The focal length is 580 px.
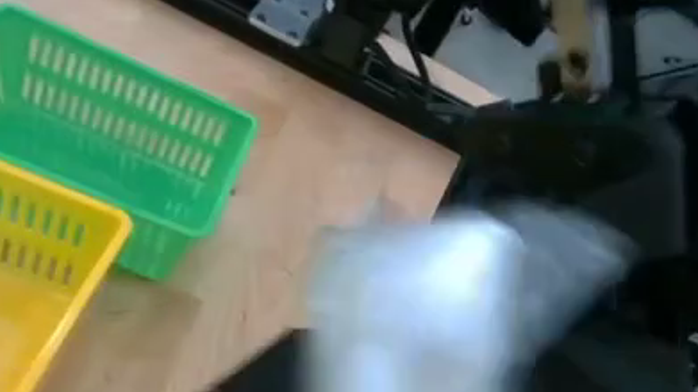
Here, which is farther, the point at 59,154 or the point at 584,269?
the point at 59,154

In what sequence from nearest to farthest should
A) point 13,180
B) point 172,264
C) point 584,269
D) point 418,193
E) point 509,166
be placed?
1. point 584,269
2. point 509,166
3. point 13,180
4. point 172,264
5. point 418,193

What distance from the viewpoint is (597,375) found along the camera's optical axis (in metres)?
0.078

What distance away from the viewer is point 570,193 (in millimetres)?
127

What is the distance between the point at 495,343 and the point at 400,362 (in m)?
0.017

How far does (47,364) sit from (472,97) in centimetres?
53.4

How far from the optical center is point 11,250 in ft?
0.880

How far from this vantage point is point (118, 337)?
27.8 cm

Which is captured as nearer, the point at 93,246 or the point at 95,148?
the point at 93,246

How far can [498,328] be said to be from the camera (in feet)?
0.306

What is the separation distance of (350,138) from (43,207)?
281 mm

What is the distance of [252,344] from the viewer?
30.8cm

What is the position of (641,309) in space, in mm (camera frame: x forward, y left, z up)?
(145, -76, -29)

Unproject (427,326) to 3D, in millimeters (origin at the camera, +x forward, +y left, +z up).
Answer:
(88, -12, -20)

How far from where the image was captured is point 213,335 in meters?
0.301

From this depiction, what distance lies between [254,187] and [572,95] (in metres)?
0.286

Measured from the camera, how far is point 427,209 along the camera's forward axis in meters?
0.472

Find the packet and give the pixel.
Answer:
[416,339]
